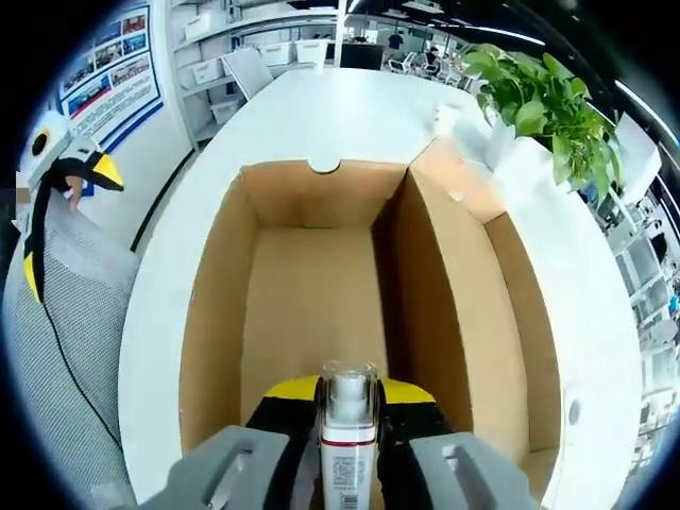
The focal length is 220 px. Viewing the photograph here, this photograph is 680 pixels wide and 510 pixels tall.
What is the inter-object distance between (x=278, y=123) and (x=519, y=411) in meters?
0.624

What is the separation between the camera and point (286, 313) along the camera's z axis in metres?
0.197

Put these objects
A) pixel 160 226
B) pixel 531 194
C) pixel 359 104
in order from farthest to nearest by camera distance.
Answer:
pixel 359 104, pixel 531 194, pixel 160 226

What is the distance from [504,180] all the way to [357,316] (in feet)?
1.393

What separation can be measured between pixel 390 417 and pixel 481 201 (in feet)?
0.830

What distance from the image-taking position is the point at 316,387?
9.2 cm

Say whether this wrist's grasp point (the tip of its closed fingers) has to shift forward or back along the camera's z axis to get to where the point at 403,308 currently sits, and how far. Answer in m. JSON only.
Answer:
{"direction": "forward", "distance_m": 0.067}

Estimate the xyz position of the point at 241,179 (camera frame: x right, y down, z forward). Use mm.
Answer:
(-95, -85, 167)

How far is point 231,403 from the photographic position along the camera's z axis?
13.6cm

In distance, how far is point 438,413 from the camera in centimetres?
6.8

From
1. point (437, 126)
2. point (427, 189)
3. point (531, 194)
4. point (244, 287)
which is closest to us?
point (427, 189)

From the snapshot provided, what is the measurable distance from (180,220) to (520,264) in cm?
44.9

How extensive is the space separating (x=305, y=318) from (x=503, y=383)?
176 mm

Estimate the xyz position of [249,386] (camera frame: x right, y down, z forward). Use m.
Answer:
(-0.087, 0.095, 0.162)

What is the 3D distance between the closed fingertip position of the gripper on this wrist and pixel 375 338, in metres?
0.067

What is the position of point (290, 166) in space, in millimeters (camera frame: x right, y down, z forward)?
(-52, -95, 175)

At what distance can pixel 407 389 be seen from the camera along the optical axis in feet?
0.293

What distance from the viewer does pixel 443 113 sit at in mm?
376

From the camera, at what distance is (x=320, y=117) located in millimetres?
418

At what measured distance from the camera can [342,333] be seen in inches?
7.63

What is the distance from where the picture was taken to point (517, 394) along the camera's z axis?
15.3 centimetres

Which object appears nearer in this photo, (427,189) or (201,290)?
(201,290)

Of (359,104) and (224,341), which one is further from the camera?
(359,104)

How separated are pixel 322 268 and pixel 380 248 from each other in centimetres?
6.6

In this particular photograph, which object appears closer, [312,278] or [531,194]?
[312,278]

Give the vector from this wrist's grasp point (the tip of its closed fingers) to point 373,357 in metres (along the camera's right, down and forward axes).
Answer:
(0.009, 0.016, 0.057)

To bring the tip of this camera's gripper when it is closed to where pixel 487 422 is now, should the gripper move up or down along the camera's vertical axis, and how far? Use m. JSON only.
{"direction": "down", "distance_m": 0.030}
